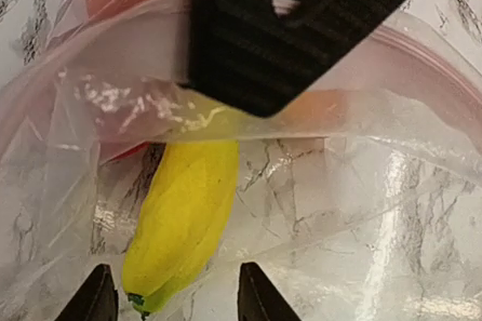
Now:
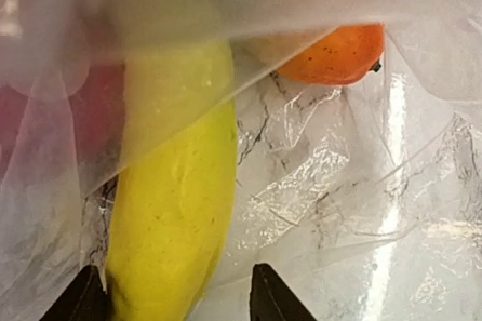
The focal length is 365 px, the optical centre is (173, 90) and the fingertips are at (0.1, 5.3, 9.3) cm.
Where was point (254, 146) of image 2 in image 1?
[256, 180]
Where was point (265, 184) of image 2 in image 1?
[261, 206]
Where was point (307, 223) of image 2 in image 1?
[288, 236]
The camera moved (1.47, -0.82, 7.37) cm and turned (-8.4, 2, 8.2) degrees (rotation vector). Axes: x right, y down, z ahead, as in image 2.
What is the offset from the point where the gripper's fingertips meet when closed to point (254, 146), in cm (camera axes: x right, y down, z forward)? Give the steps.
Same point in image 1: (256, 180)
Lens distortion: small
Corrected for the turn = (256, 180) rotated by (8.4, -2, -8.2) degrees = (249, 113)
Parallax in y = 113 - 146 = -33 px
Pixels from centre = 113 - 90 = 23 px
Depth = (focal length * move down - pixels from centre * move ahead) / parallax = (365 * (-0.82) - 23 * 7.37) / (-33) = (-299.3 - 169.51) / (-33) = -468.81 / (-33) = 14.2 cm
Right of the camera = (x - centre x) * depth / focal length = (254 - 173) * 14.2 / 365 = 3.2 cm
Down from the camera = (y - centre y) * depth / focal length = (146 - 90) * 14.2 / 365 = 2.2 cm
Offset = (right, down, depth) - fingertips = (3.2, 2.2, 14.2) - (0.1, 5.3, 9.3) = (3.1, -3.1, 4.9) cm
Between the fingers? no
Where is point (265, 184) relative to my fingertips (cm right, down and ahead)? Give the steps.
Same point in image 1: (261, 206)
Lens distortion: small
Corrected for the turn = (261, 206) rotated by (8.4, -2, -8.2) degrees = (256, 137)
Parallax in y = 137 - 184 = -47 px
Pixels from centre = 137 - 90 = 47 px
Depth = (focal length * move down - pixels from centre * move ahead) / parallax = (365 * (-0.82) - 47 * 7.37) / (-47) = (-299.3 - 346.39) / (-47) = -645.69 / (-47) = 13.7 cm
Right of the camera: about 3.6 cm
Down from the camera: about 3.7 cm
Offset = (right, down, depth) - fingertips = (3.6, 3.7, 13.7) - (0.1, 5.3, 9.3) = (3.5, -1.6, 4.4) cm
Between the fingers? no
